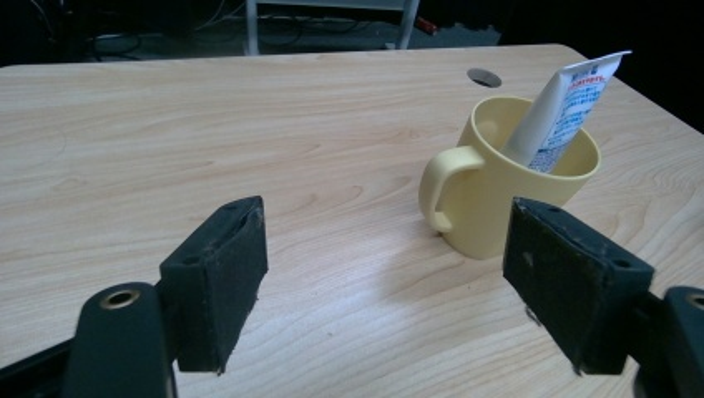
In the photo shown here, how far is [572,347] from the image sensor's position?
2.92 inches

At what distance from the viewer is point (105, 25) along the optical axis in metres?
1.558

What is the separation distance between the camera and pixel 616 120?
480 millimetres

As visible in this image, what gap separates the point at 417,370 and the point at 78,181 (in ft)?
0.922

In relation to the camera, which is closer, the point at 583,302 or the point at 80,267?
the point at 583,302

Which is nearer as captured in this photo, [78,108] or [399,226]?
[399,226]

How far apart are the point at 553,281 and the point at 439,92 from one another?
409 mm

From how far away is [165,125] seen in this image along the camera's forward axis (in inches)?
13.01

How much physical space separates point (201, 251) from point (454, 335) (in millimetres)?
213

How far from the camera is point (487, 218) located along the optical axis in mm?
247

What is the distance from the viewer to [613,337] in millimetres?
69

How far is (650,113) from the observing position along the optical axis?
1.668 ft

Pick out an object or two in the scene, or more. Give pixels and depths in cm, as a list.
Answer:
- mug (517, 184): 21.7 cm

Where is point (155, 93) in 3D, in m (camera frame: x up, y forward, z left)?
(0.106, 0.358, 0.197)

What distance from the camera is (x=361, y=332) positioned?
232 millimetres

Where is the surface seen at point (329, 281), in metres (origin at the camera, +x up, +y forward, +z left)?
(-0.057, 0.253, 0.016)

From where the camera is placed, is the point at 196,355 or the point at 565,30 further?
the point at 565,30

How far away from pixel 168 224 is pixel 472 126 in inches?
8.73
